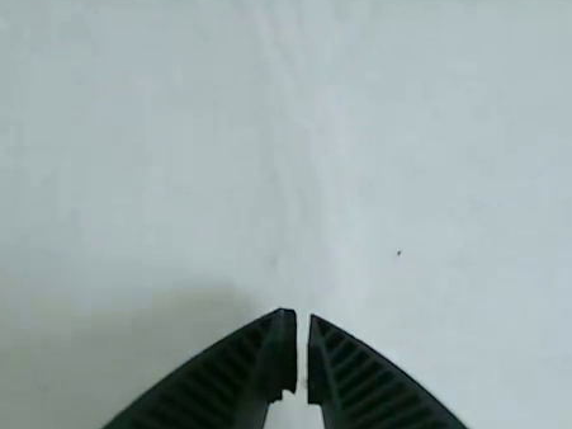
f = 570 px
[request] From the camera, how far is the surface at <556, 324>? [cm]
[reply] It's roughly 14.8 centimeters from the lens.
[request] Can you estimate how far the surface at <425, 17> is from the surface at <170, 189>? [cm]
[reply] Straight line: 8.4 centimeters.
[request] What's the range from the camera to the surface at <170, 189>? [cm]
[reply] The depth is 14.3 centimeters.
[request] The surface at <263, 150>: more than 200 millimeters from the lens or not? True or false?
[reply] false
